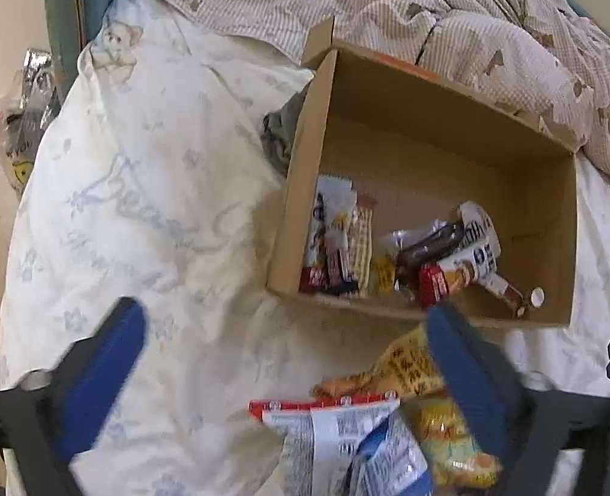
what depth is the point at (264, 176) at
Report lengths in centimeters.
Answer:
It's 36.8 cm away.
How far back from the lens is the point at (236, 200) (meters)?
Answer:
It's roughly 0.347 m from the lens.
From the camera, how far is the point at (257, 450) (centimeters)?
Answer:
The depth is 24.8 cm.
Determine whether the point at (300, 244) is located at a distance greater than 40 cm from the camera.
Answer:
Nope.
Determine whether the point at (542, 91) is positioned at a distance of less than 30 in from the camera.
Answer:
Yep.
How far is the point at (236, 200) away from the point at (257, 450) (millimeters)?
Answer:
~223 mm
